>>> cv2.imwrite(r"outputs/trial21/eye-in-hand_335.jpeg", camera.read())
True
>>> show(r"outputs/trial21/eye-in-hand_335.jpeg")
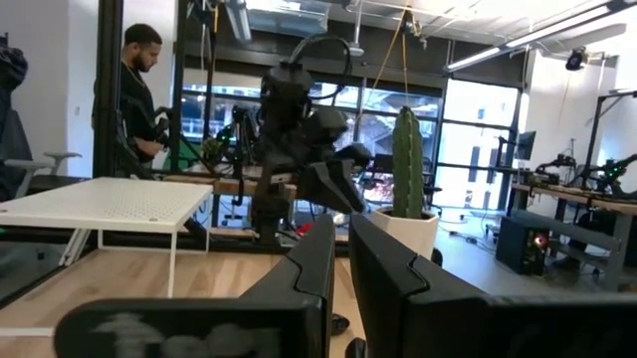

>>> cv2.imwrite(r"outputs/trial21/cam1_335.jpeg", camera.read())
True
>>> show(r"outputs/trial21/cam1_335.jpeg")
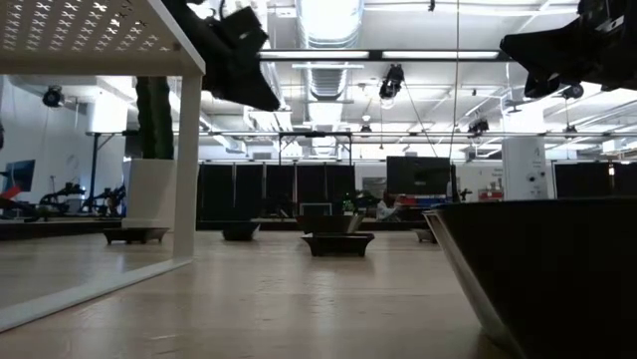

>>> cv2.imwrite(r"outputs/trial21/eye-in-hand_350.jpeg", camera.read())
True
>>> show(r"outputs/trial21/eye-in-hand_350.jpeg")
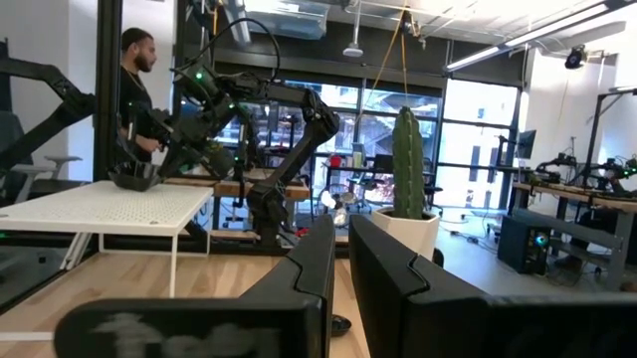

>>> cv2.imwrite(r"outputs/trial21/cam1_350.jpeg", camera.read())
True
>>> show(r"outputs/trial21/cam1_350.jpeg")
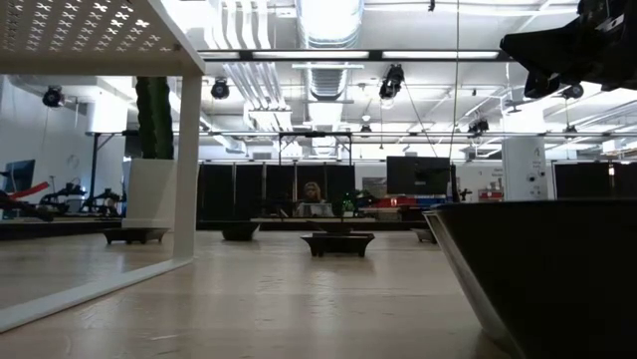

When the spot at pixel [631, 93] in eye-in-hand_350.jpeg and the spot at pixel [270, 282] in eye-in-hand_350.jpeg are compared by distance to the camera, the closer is the spot at pixel [270, 282] in eye-in-hand_350.jpeg.
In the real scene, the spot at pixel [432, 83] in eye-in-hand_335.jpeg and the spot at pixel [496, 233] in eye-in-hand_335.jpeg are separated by 7.4 feet, point to point.
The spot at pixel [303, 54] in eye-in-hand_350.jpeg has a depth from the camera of 14.9 feet.
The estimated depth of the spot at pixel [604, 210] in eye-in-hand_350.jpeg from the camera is 9.3 feet.
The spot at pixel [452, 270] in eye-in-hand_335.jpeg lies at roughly 10.0 feet from the camera.
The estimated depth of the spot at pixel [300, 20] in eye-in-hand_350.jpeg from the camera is 13.3 feet.
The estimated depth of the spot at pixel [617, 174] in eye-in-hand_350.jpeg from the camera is 9.7 feet.
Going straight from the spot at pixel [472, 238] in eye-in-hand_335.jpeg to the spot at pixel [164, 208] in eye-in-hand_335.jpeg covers 14.2 feet.
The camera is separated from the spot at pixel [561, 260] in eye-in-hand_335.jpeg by 10.9 feet.
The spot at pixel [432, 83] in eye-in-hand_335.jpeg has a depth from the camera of 15.5 feet.
